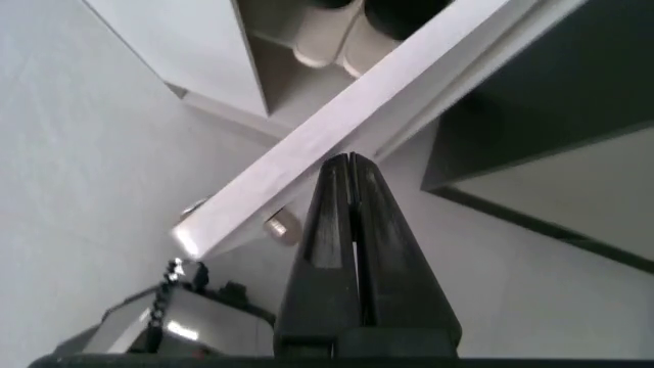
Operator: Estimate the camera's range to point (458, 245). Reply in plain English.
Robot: Somewhere near 1003 mm.
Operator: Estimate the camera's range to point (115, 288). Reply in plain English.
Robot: Somewhere near 966 mm.
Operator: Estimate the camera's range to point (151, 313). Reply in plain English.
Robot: Somewhere near 718 mm.
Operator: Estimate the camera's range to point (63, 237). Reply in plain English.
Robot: Somewhere near 980 mm.
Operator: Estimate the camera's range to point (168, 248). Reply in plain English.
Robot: Somewhere near 979 mm.
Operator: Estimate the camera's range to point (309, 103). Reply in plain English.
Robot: Somewhere near 863 mm.
